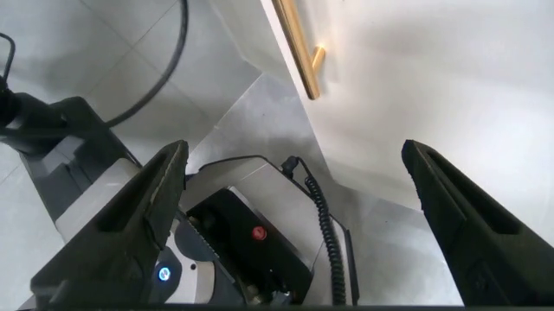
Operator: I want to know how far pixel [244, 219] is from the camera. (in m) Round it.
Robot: 0.76 m
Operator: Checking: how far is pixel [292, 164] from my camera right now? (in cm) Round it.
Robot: 79 cm
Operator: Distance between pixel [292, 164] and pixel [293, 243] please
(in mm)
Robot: 211 mm
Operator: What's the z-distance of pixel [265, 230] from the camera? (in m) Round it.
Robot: 0.75 m
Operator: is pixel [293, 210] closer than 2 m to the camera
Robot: yes
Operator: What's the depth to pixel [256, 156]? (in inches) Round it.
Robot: 32 in
